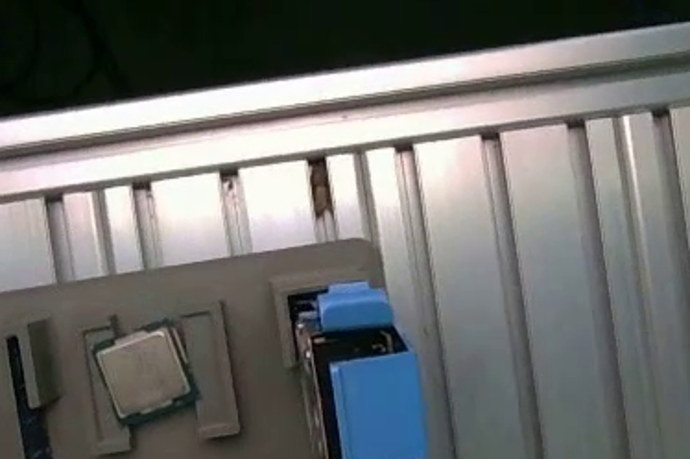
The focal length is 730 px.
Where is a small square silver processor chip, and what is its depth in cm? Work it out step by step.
Location: (141, 365)
Edges: (107, 387), (185, 357)
Apparent size = √((185 − 107)² + (387 − 357)²) = 84 px
Real size ≈ 3.5 cm
Depth = focal length × real size / apparent size = 730 × 3.5 / 84 = 30.4 cm
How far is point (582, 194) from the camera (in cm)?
33.5
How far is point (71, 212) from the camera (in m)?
0.329
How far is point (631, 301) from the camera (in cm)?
33.4
